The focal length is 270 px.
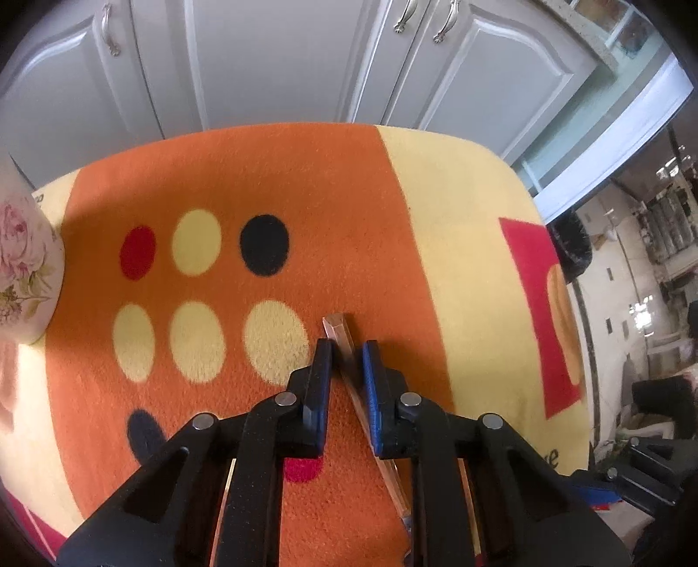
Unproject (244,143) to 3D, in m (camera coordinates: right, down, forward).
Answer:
(-0.070, -0.100, 0.161)

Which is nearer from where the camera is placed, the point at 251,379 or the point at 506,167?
the point at 251,379

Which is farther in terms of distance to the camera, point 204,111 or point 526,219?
point 204,111

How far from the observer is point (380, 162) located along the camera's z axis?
6.96 inches

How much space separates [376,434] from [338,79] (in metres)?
0.49

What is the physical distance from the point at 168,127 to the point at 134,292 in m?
0.45

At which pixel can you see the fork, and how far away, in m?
(338, 327), 0.125 m

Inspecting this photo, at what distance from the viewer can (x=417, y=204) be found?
0.17 metres

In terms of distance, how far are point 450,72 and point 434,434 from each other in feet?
1.80

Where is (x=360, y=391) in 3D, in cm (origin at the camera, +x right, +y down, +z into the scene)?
(0.7, 4.9, 11.7)

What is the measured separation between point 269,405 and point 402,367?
0.08 m

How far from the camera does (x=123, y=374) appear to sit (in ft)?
0.33

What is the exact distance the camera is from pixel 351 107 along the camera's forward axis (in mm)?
429

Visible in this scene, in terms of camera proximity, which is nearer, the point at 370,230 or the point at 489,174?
the point at 370,230

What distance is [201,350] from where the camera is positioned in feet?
0.38

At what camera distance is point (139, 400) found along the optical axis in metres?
0.10

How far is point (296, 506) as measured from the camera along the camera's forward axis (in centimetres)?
9.8

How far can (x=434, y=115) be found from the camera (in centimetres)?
46.2
